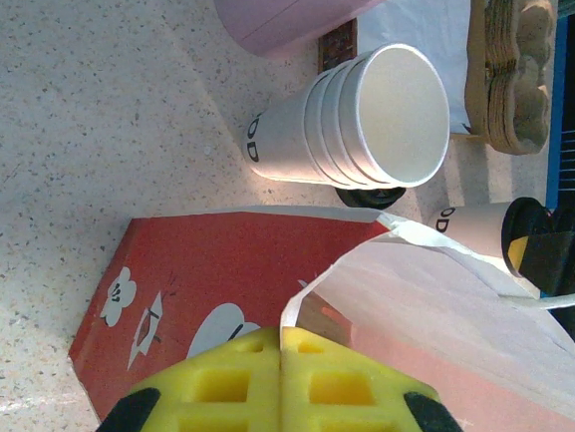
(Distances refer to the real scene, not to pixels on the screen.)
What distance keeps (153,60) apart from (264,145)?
4.45 inches

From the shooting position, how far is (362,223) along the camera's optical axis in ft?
0.313

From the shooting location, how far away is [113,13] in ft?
0.940

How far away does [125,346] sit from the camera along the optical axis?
19.4 cm

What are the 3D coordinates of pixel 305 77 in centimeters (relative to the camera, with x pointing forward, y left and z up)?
(39.2, -1.8, 14.1)

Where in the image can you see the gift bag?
(206, 286)

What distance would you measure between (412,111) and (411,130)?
0.042 ft

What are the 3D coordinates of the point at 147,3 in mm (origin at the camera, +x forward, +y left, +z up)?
(301, 112, 170)

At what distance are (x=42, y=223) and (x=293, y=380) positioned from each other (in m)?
0.265

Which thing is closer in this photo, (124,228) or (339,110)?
(339,110)

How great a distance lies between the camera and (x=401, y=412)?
0.191ft

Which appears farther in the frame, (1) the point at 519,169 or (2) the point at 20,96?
(1) the point at 519,169

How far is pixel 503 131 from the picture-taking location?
0.493 metres

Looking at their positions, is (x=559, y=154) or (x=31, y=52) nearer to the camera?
(x=31, y=52)

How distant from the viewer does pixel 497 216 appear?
42.7 cm

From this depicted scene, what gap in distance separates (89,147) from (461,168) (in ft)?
1.568

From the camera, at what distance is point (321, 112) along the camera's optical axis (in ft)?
0.790

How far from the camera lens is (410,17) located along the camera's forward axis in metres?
0.433
